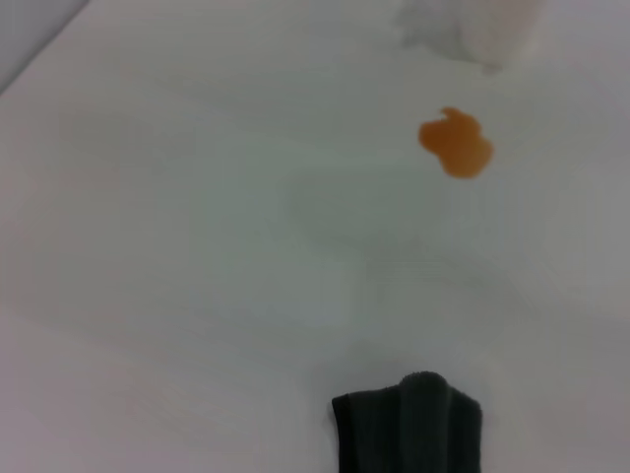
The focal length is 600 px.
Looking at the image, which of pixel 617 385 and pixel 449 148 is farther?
pixel 449 148

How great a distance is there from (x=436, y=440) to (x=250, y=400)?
3.78 inches

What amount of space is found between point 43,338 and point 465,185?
0.27 m

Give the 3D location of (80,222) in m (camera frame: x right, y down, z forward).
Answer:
(-0.145, -0.011, 0.383)

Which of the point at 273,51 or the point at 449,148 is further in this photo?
the point at 273,51

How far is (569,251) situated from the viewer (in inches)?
14.26

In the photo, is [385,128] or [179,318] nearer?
[179,318]

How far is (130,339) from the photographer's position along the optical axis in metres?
0.34

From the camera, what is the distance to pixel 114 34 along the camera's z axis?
0.49 meters

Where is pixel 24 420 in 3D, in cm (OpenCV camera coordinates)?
(-14.6, 9.3, 31.2)

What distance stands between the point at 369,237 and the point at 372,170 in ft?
0.18

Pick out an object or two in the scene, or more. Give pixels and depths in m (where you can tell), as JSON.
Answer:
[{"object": "cup", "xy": [472, 25], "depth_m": 0.439}, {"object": "water stains", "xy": [456, 143]}, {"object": "rag", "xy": [409, 429], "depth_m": 0.290}]

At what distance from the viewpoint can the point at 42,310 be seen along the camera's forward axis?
1.142ft

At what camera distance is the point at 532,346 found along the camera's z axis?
1.077 ft

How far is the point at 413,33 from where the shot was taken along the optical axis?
48.3cm

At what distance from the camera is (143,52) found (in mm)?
476

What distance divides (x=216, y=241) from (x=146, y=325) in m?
0.07

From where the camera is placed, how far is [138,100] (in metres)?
0.45
